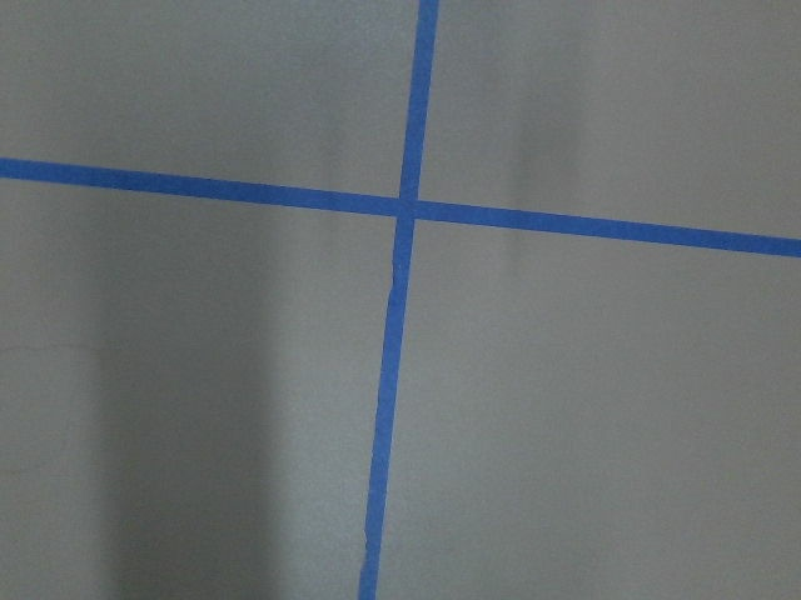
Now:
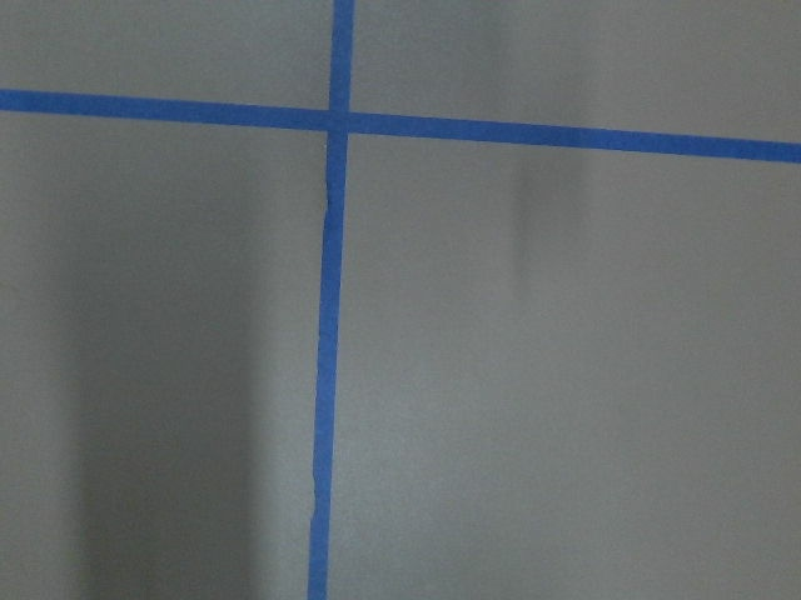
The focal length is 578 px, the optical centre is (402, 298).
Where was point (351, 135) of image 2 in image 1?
[417, 221]
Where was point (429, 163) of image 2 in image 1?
[487, 248]
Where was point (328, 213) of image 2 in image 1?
[393, 290]
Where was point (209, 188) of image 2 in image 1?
[286, 264]
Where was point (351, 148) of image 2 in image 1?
[416, 231]
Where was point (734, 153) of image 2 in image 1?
[764, 249]
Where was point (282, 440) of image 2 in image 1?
[339, 495]
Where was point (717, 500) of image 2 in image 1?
[733, 562]
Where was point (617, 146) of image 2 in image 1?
[659, 239]
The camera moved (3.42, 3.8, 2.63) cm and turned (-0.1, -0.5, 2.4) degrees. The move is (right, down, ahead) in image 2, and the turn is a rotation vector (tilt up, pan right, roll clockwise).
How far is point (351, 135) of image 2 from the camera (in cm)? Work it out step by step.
Same point in image 1: (417, 221)
Lens distortion: small
With the camera's turn undone = (417, 221) rotated by (0.1, 0.5, -2.4) degrees = (419, 219)
Shift in y = 219 − 135 = 84 px
Pixels from centre = 219 − 298 = -79 px
Depth = (focal length × move down − pixels from centre × move ahead) / shift = (578 × 3.8 − (-79) × 2.63) / 84 = (2196.4 − (-207.77)) / 84 = 2404.17 / 84 = 28.6 cm
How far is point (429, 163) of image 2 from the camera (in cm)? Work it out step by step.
Same point in image 1: (487, 248)
Lens distortion: small
With the camera's turn undone = (487, 248) rotated by (0.1, 0.5, -2.4) degrees = (490, 243)
Shift in y = 243 − 163 = 80 px
Pixels from centre = 243 − 298 = -55 px
Depth = (focal length × move down − pixels from centre × move ahead) / shift = (578 × 3.8 − (-55) × 2.63) / 80 = (2196.4 − (-144.65)) / 80 = 2341.05 / 80 = 29.3 cm
